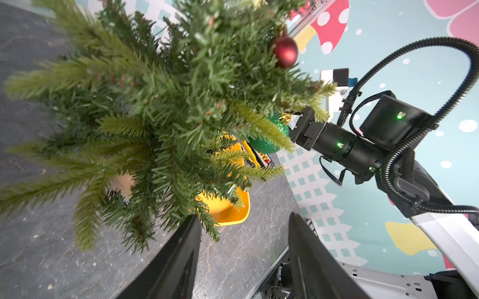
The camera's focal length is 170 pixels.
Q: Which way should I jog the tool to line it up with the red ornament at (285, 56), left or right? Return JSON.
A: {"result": "right"}
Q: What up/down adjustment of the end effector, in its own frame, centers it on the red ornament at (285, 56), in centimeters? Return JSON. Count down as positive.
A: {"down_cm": -8.7}
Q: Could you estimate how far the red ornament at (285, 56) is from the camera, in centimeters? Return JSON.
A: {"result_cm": 14.0}
